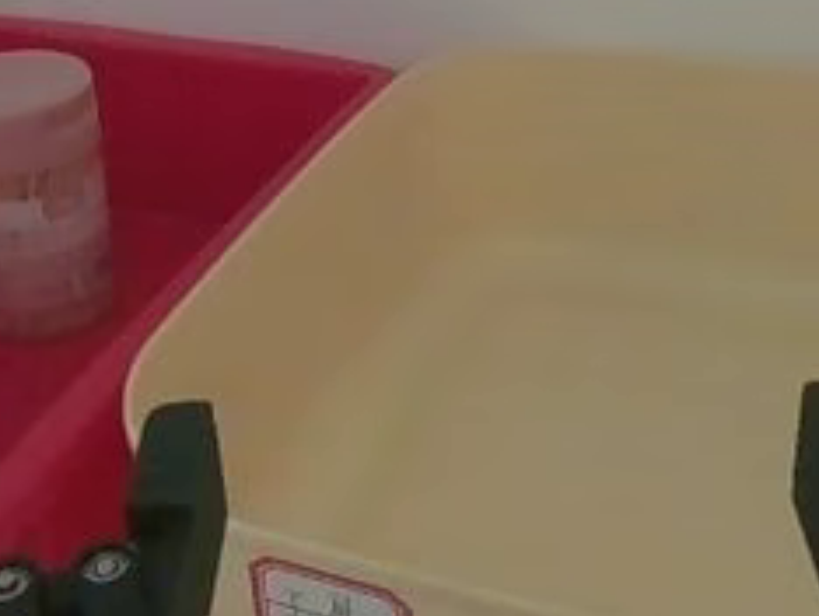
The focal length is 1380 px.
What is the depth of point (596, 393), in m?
0.413
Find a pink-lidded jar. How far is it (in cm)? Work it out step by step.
Pixel: (8, 113)
Endpoints: (3, 55), (50, 335)
Size in the image = √((50 - 3)² + (335 - 55)²) = 284 px
True size ≈ 8.9 cm
Depth = focal length × true size / size in the image = 1380 × 8.9 / 284 = 43.2 cm
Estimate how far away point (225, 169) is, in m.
0.490
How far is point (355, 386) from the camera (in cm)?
40.5
